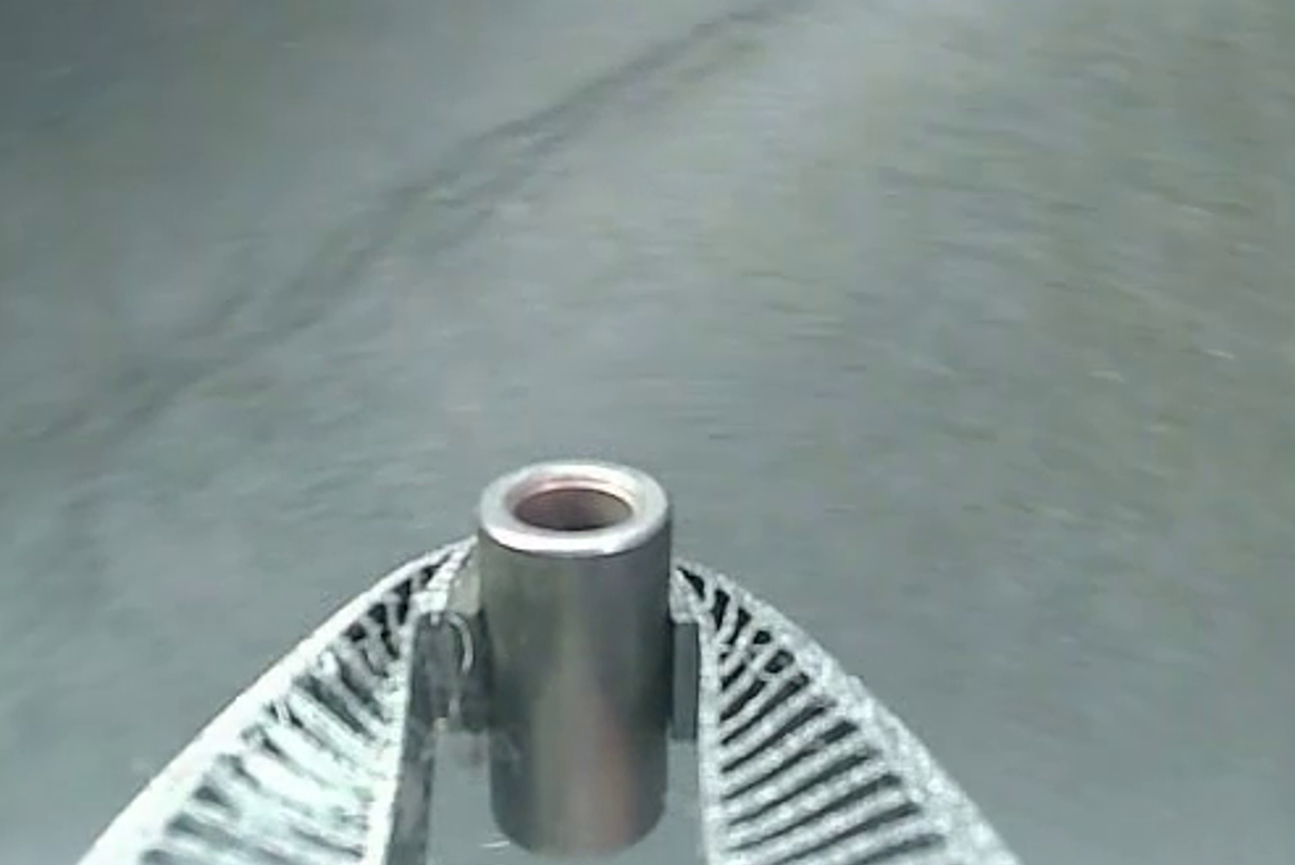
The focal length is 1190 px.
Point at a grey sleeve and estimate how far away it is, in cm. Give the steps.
Position in the image: (571, 679)
Endpoints: (471, 658), (671, 658)
Size in pixels = 671 - 471 = 200 px
Actual size: about 2.1 cm
Depth = focal length * actual size / size in pixels = 1190 * 2.1 / 200 = 12.5 cm
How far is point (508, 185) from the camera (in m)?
0.24
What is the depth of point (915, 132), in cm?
23.9
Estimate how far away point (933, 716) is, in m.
0.18
